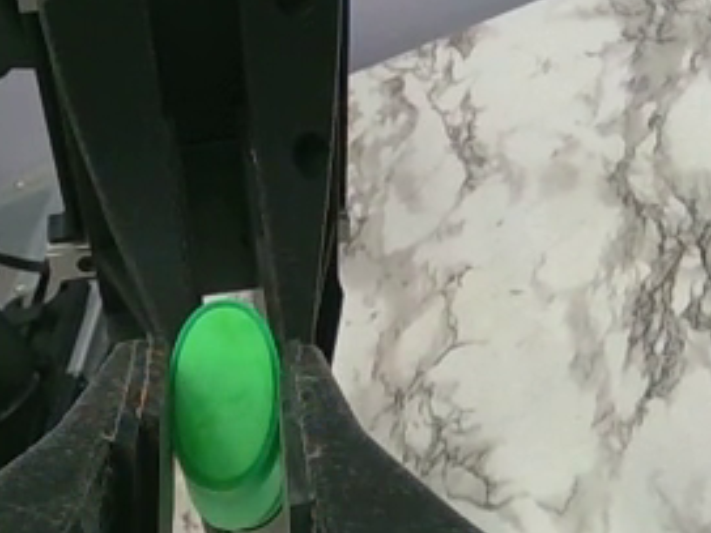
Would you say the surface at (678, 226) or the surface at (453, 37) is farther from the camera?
The surface at (453, 37)

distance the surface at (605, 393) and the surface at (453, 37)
Approx. 13.7 inches

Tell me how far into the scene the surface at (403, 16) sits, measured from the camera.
Approx. 29.8 inches

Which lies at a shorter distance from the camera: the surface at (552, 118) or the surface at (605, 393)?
The surface at (605, 393)

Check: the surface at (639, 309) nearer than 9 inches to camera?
No

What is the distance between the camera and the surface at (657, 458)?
Approx. 15.8 inches

